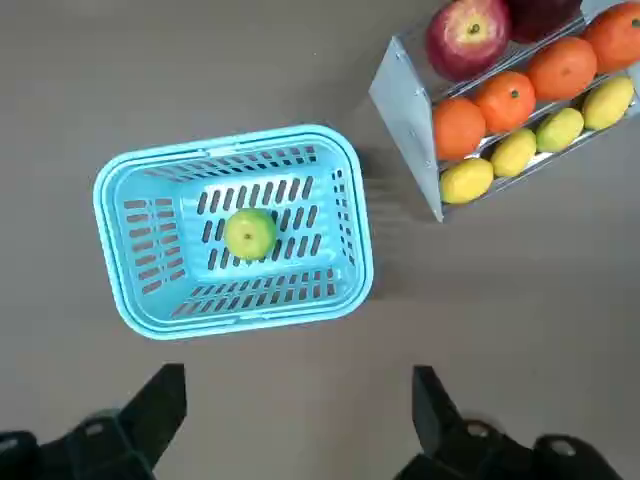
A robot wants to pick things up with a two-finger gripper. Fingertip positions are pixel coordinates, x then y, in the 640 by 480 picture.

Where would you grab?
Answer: [[250, 204], [264, 260]]

